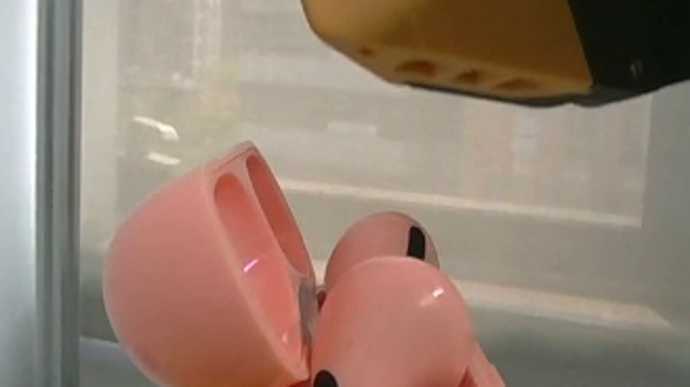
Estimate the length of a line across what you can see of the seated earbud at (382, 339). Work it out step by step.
True span ≈ 1.5 cm
Endpoints: (314, 339), (474, 339)
Span in pixels = 474 − 314 = 160 px
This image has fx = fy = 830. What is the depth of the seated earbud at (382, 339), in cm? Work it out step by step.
Distance from the camera = focal length × true span / span in pixels = 830 × 1.5 / 160 = 7.8 cm
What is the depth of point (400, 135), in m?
0.762
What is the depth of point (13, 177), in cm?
80.6
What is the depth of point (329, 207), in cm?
79.1
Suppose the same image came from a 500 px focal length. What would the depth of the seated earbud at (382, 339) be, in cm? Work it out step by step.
Distance from the camera = focal length × true span / span in pixels = 500 × 1.5 / 160 = 4.7 cm
